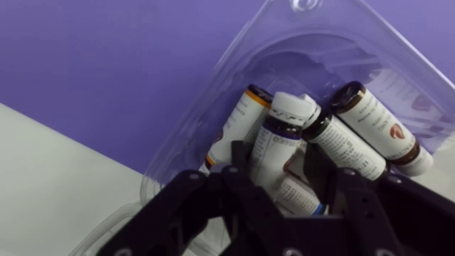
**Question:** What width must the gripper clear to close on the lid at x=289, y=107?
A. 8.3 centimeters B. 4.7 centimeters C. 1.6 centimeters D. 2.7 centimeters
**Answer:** C. 1.6 centimeters

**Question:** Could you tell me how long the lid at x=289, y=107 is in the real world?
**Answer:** 2.2 centimeters.

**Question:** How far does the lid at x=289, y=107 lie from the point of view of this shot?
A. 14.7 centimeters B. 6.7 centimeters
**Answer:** A. 14.7 centimeters

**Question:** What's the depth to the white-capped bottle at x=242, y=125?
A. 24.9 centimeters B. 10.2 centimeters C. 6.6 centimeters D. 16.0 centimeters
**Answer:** D. 16.0 centimeters

